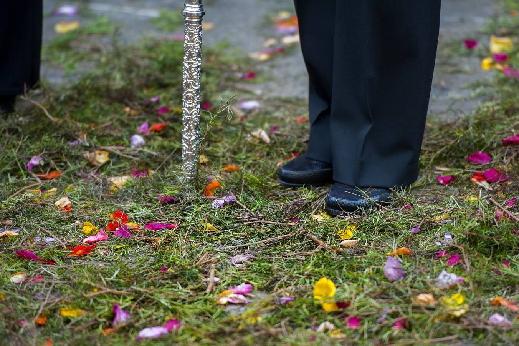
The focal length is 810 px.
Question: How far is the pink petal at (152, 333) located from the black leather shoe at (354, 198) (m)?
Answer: 0.637 m

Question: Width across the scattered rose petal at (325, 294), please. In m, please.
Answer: 0.043 m

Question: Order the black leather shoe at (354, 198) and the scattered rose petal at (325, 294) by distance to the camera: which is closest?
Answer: the scattered rose petal

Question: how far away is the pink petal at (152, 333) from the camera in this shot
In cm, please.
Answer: 147.4 cm

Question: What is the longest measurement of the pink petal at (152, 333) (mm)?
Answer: 61 mm

